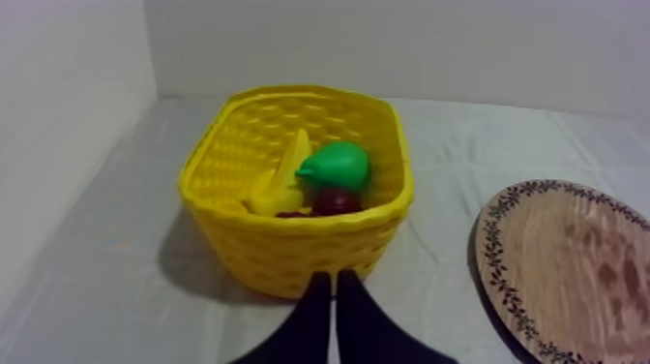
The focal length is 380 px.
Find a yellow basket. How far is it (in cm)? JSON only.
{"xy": [290, 253], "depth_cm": 25.5}
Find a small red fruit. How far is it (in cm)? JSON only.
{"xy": [335, 200], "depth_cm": 34.7}
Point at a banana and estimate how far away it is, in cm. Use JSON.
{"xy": [283, 182], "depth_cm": 38.5}
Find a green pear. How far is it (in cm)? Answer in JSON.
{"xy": [337, 165], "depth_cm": 37.6}
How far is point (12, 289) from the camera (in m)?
0.288
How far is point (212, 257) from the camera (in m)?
0.348
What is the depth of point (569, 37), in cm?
54.2
